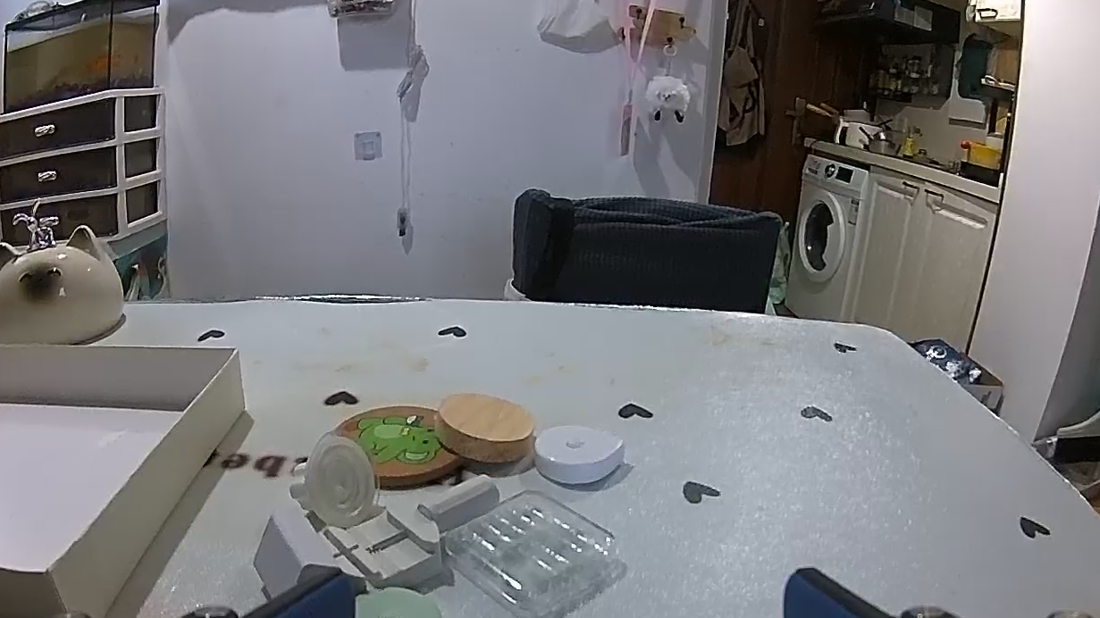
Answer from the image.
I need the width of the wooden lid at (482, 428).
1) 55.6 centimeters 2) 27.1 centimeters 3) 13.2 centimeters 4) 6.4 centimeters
4

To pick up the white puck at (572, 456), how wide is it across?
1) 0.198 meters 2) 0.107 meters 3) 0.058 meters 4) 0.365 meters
3

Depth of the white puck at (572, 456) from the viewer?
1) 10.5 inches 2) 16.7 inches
2

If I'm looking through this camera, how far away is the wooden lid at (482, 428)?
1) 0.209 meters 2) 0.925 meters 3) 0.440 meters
3

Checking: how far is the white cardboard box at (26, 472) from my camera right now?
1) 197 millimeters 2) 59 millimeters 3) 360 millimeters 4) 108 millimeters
3

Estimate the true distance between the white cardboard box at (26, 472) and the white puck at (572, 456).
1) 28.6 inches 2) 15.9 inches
2

